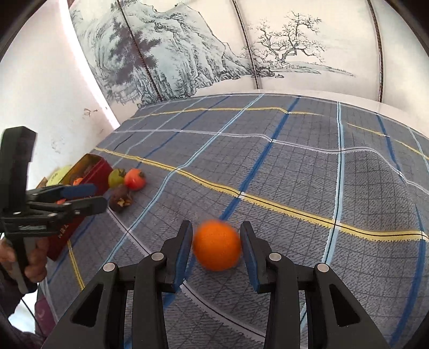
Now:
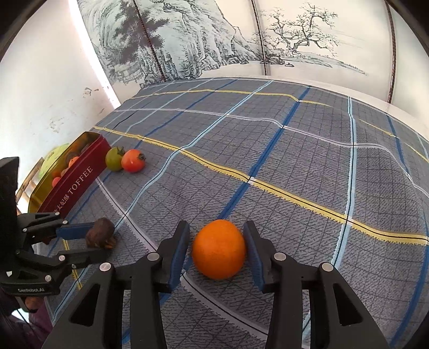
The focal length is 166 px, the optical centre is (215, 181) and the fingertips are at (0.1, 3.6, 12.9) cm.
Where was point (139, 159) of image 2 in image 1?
[139, 177]
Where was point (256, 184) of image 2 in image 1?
[246, 198]
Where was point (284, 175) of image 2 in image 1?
[272, 188]
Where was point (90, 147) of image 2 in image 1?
[93, 169]
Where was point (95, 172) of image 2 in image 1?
[99, 193]
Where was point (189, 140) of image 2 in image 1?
[185, 160]
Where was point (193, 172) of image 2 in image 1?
[188, 189]
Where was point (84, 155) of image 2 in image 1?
[88, 177]
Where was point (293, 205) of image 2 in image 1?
[282, 215]
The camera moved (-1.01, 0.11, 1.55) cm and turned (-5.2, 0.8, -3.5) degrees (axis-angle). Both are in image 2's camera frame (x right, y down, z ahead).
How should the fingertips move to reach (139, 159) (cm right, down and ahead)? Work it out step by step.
Match in image 1: (139, 177)
Lens distortion: small
Without the rotation = (139, 177) rotated by (5.2, -0.8, 3.5) degrees = (136, 157)
Disparity in x = 136 − 139 = -3 px, too small to triangulate
Depth ≈ 20.4 cm
Right of the camera ≈ -10.2 cm
Down from the camera ≈ -2.9 cm
Offset = (right, down, depth) − fingertips = (-10.2, -2.9, 20.4) − (0.1, 3.6, 12.9) = (-10.3, -6.5, 7.5) cm
Between the fingers? no
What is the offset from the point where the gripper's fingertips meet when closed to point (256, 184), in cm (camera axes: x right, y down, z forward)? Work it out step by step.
Match in image 1: (246, 198)
Lens distortion: small
Without the rotation = (246, 198) rotated by (5.2, -0.8, 3.5) degrees = (243, 185)
Disparity in x = 243 − 256 = -13 px
Pixels from centre = 243 − 215 = 28 px
Depth = (focal length × move right − pixels from centre × move ahead) / disparity = (166 × (-1.01) − 28 × 1.55) / (-13) = (-167.66 − 43.4) / (-13) = -211.06 / (-13) = 16.2 cm
Right of the camera = (x − centre x) × depth / focal length = (256 − 215) × 16.2 / 166 = 4.0 cm
Down from the camera = (y − centre y) × depth / focal length = (184 − 181) × 16.2 / 166 = 0.3 cm
Offset = (right, down, depth) − fingertips = (4.0, 0.3, 16.2) − (0.1, 3.6, 12.9) = (3.9, -3.3, 3.3) cm
Between the fingers? no
